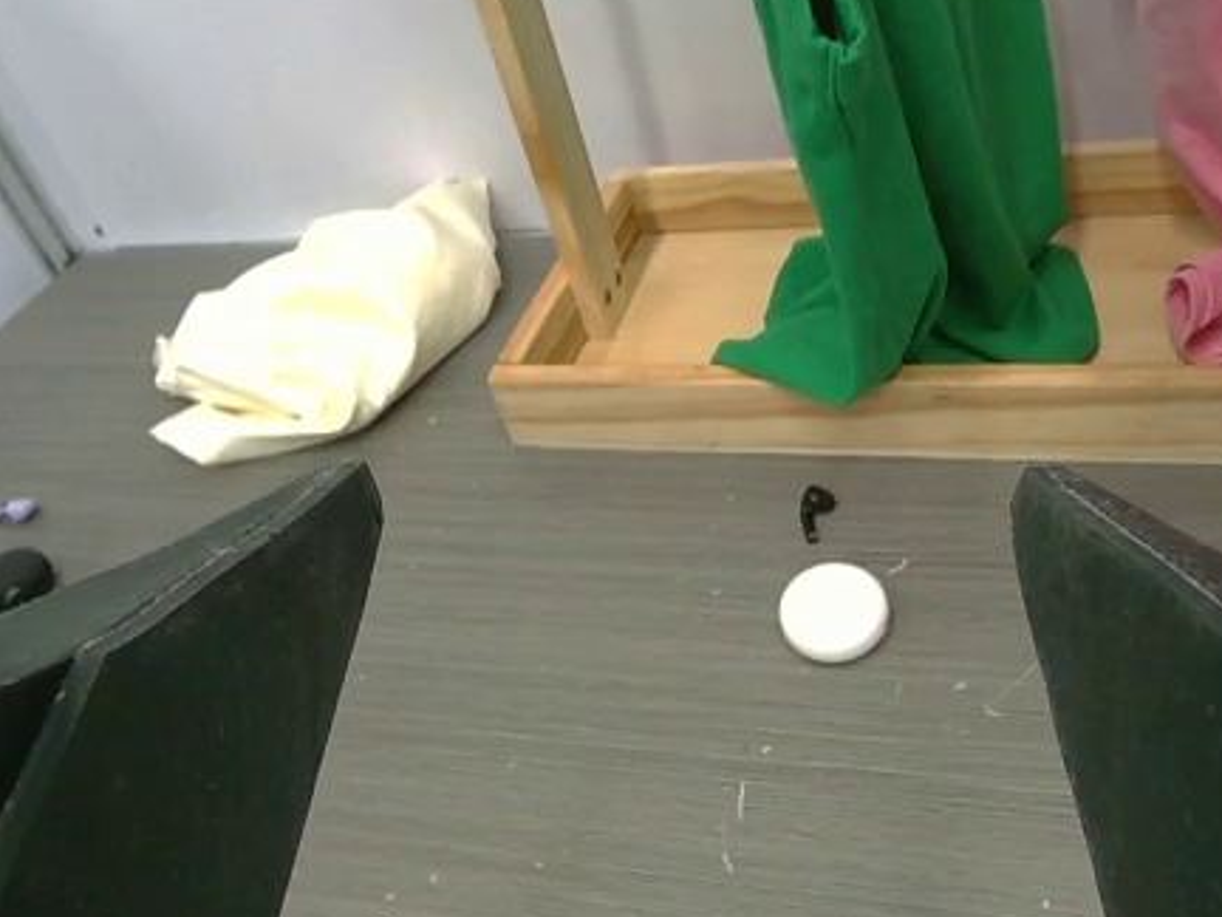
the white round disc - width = 5.0cm
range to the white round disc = 49.7cm
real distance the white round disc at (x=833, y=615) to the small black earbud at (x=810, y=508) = 8.0cm
